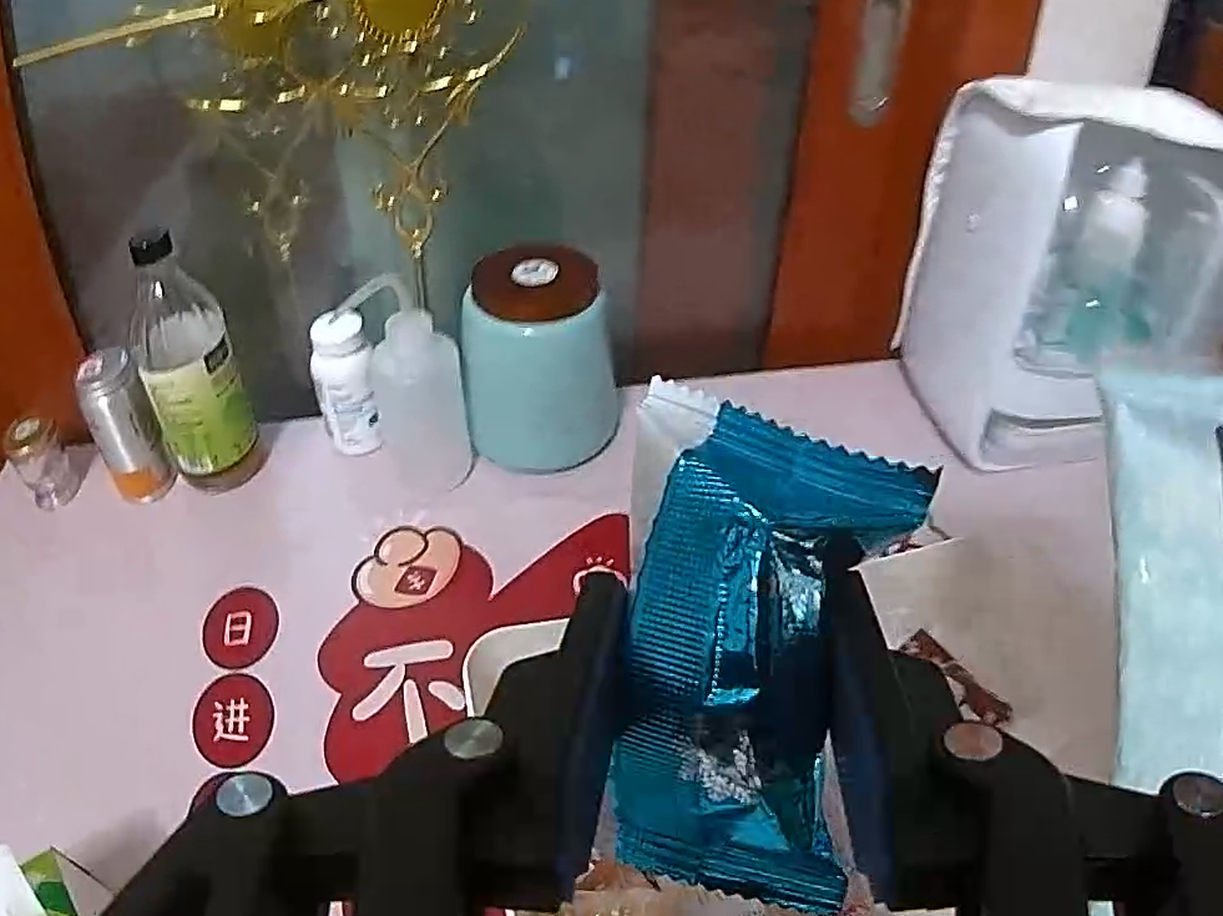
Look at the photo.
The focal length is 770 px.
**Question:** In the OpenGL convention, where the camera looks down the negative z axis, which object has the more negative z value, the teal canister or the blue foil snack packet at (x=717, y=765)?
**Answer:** the teal canister

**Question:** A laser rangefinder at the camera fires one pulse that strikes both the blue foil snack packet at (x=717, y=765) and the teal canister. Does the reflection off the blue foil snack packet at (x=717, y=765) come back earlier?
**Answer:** yes

